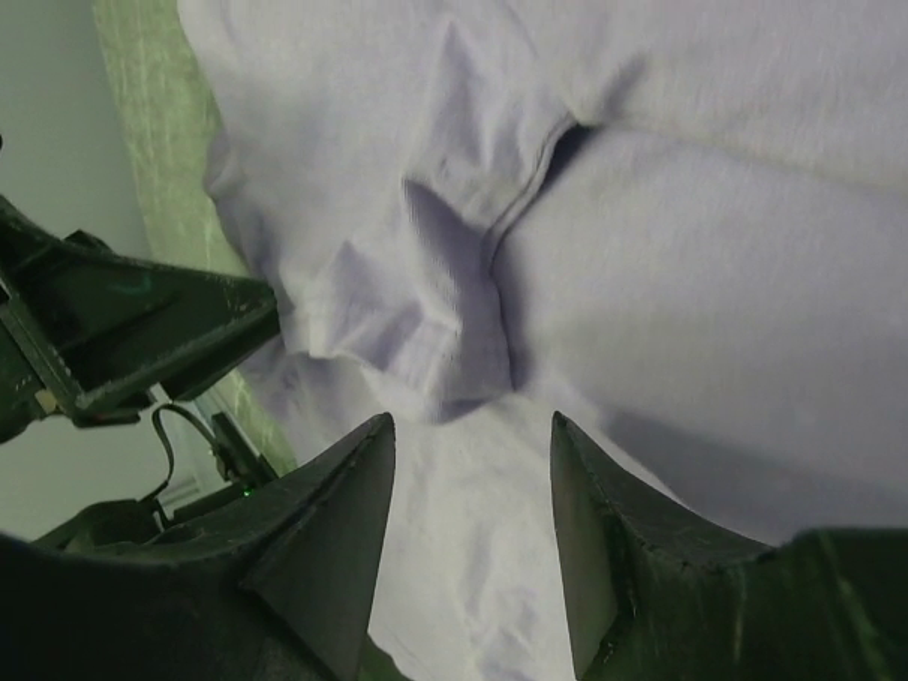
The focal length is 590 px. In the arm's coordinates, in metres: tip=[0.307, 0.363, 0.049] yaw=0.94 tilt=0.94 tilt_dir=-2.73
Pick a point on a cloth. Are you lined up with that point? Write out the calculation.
Cloth: pixel (721, 284)
Where the gripper would land if lowered straight down: (557, 391)
Gap right in the image: about 0.044 m
Gap up in the image: about 0.043 m
Image right, in the arm's axes = (cos(yaw), sin(yaw)) = (cos(0.94), sin(0.94)) = (0.590, 0.808)
Image up, in the arm's axes = (-sin(yaw), cos(yaw)) = (-0.808, 0.590)
Move = gap right * image right + gap up * image up = 0.044 * (0.590, 0.808) + 0.043 * (-0.808, 0.590) = (-0.009, 0.061) m
Target = tip + move = (0.307, 0.363) + (-0.009, 0.061) = (0.298, 0.424) m
Distance to move = sqrt((-0.009)^2 + 0.061^2) = 0.062 m
Lined up (within 0.02 m)? 0.062 >= 0.02, so no
